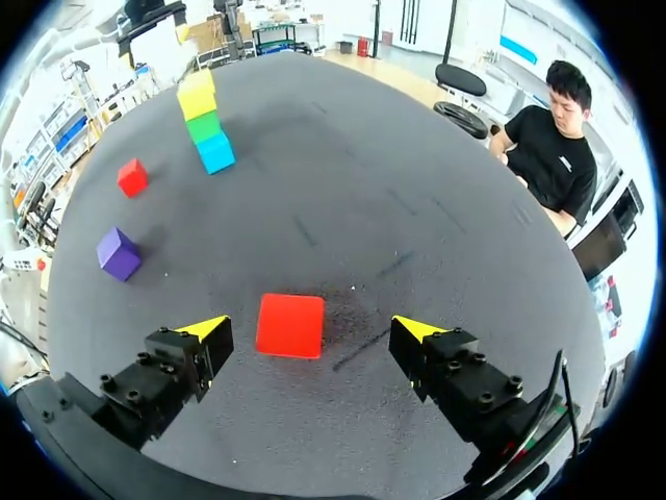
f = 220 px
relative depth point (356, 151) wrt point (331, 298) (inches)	3
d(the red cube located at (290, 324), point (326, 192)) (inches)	4
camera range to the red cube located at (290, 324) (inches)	4
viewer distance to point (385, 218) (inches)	6
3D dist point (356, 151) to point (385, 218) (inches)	3
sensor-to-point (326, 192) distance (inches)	7
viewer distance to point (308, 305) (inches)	4
